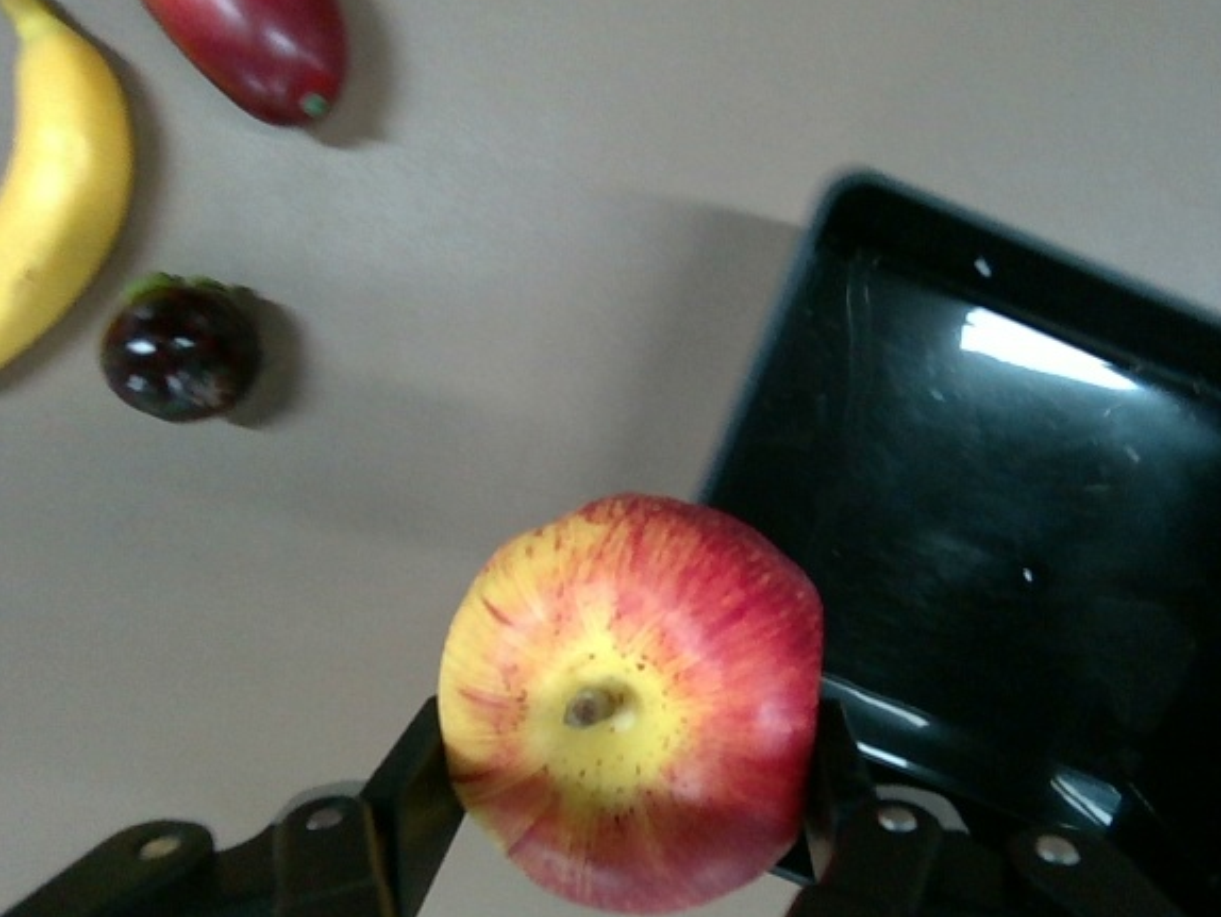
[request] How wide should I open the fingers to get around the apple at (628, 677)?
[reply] From the image, the width of the apple at (628, 677) is estimated at 6.2 centimeters.
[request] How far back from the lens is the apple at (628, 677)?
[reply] The apple at (628, 677) has a depth from the camera of 12.6 centimeters.
